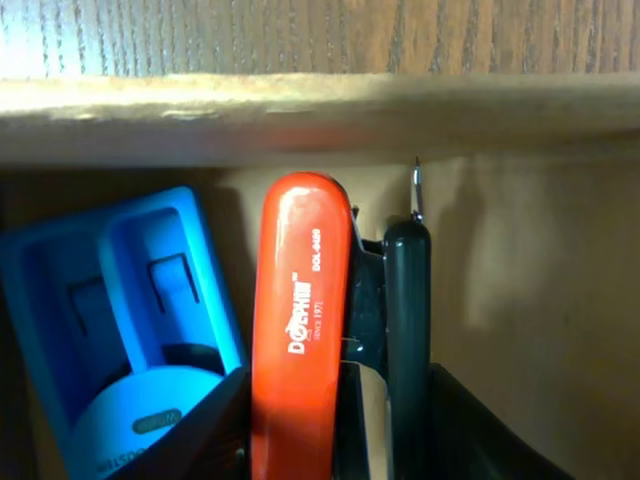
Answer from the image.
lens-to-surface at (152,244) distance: 0.128 meters
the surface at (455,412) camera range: 0.071 meters
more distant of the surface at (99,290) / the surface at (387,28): the surface at (387,28)
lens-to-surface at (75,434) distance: 0.118 meters
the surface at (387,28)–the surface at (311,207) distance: 0.102 meters
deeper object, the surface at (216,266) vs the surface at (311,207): the surface at (216,266)
